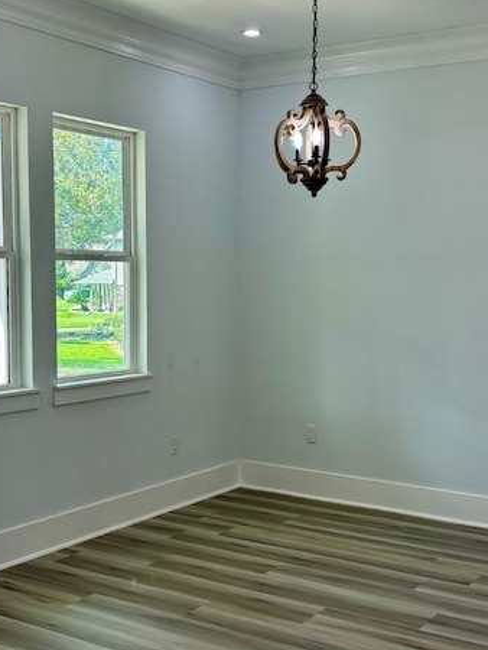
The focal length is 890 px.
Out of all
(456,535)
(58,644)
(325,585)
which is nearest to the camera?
(58,644)

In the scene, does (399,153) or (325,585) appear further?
(399,153)

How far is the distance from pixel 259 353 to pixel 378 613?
2524 millimetres

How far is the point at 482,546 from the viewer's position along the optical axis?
485 centimetres

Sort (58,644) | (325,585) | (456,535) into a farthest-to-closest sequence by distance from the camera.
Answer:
1. (456,535)
2. (325,585)
3. (58,644)

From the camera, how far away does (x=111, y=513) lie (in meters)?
5.05

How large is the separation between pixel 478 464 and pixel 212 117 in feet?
9.04

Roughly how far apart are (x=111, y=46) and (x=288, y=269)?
1.82 meters

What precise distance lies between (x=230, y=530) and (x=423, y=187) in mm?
2348

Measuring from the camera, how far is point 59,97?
15.3ft

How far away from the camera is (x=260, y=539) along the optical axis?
4907 mm

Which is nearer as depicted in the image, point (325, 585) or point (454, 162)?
point (325, 585)

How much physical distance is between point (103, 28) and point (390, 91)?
70.3 inches

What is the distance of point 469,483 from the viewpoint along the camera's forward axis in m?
5.30

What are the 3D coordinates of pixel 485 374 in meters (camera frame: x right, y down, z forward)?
(1.42, 0.30, 5.23)

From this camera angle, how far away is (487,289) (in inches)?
205

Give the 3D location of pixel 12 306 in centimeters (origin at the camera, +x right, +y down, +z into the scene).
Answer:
(-118, -9, 450)

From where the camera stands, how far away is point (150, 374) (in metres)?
5.33

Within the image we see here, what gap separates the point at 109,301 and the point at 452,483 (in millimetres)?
2335

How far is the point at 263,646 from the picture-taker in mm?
3460

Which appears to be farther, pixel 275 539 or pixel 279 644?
pixel 275 539

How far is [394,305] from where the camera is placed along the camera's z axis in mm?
5519

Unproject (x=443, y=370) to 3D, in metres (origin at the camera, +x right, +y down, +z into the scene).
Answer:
(1.21, 0.28, 5.36)
